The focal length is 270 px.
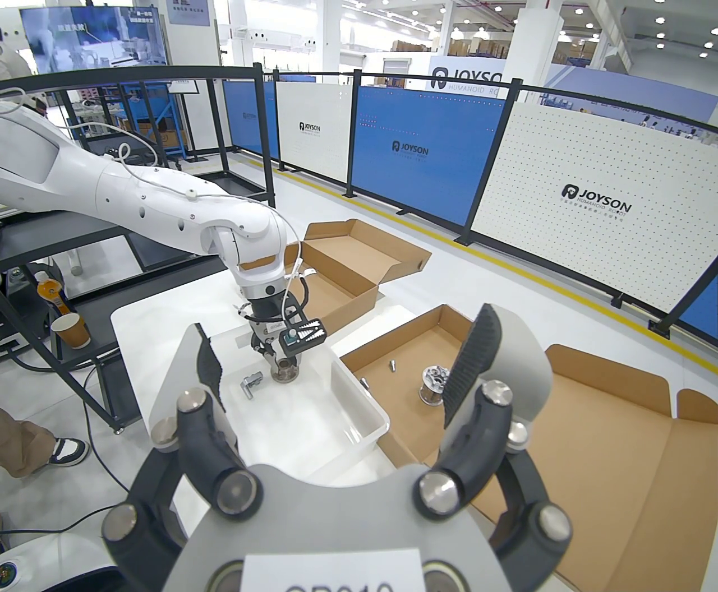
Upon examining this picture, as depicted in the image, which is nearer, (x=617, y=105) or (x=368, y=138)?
(x=617, y=105)

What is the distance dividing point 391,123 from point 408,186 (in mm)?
539

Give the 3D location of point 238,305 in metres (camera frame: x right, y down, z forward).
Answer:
(-0.267, 0.025, 0.641)

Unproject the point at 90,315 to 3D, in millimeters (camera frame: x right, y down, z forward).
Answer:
(-836, 64, 835)

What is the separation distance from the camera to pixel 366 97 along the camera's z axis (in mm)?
2261

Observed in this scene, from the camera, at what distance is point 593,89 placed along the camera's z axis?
73.98 inches

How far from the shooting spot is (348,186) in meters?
2.734

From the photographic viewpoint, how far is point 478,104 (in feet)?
5.617

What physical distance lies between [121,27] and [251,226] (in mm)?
3860

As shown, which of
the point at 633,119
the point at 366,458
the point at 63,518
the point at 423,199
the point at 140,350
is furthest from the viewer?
the point at 423,199

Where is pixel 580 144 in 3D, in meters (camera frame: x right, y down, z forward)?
(1.307, -0.864, 1.427)

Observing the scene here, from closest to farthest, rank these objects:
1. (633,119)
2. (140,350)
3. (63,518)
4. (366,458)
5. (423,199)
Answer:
1. (366,458)
2. (140,350)
3. (63,518)
4. (633,119)
5. (423,199)

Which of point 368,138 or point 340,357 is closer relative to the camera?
point 340,357

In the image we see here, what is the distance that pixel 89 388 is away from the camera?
1023 millimetres

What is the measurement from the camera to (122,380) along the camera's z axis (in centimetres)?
101.0

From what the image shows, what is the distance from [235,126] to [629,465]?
4.442 meters

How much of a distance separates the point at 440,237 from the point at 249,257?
2048 mm

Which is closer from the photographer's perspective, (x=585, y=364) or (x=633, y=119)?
(x=585, y=364)

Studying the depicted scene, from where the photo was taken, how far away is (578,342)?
53.02 inches

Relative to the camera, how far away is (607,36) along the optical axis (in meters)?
1.949

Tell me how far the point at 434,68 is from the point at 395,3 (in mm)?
1599

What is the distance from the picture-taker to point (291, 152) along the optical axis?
3150 mm

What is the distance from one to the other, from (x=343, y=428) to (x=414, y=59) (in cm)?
420.2
